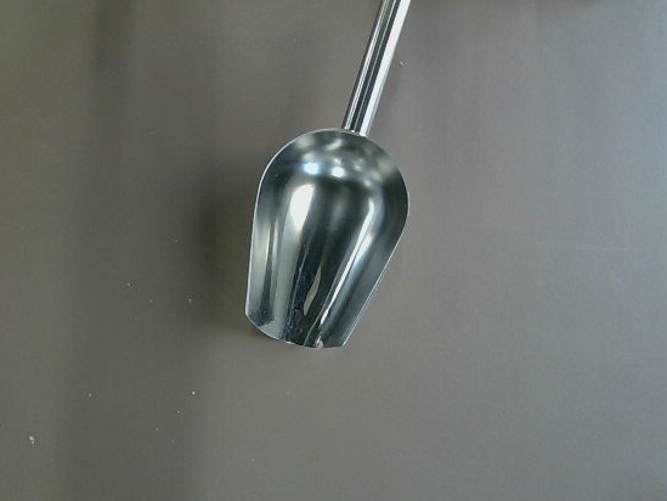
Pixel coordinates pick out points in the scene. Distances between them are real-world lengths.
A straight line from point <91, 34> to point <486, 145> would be 11.4in long.
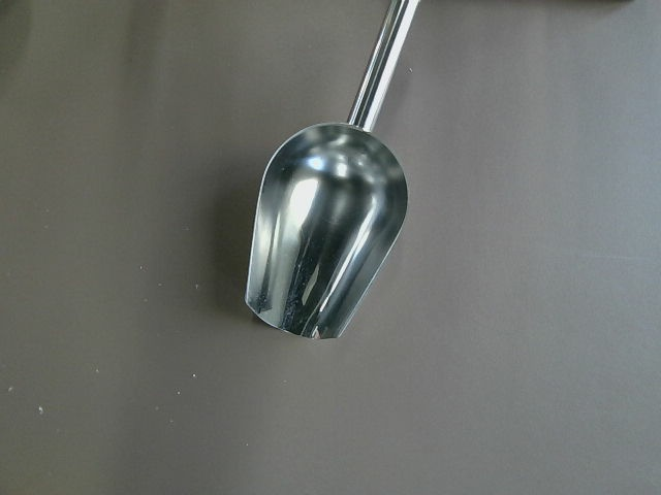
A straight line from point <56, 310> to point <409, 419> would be 10.5in long.
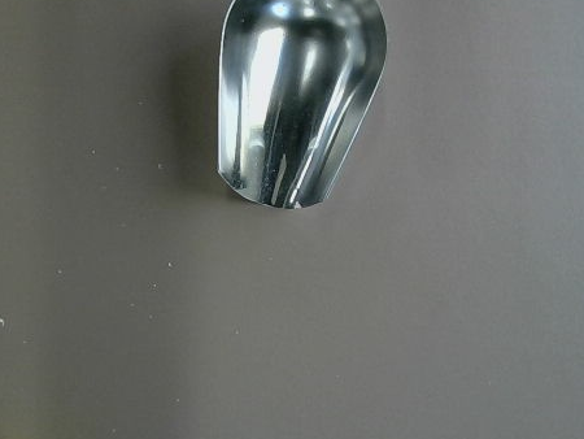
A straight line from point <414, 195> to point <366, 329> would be 3.6in long.
